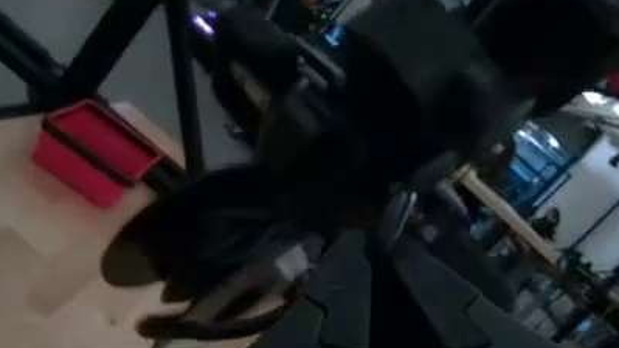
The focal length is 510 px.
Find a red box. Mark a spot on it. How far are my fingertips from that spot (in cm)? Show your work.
Where the fingertips would meet: pixel (374, 251), depth ~ 10.9 cm
Red box: pixel (95, 153), depth ~ 52.3 cm
Forward = object depth - fingertip depth = 52.3 - 10.9 = 41.4 cm
Right of the fingertips ~ -25.0 cm
Down from the fingertips ~ -3.2 cm
Straight-line distance = sqrt(forward**2 + right**2 + down**2) = sqrt(41.4**2 + (-25.0)**2 + (-3.2)**2) = 48.5 cm
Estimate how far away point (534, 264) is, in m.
2.66
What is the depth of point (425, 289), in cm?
7.5
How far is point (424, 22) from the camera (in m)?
0.19
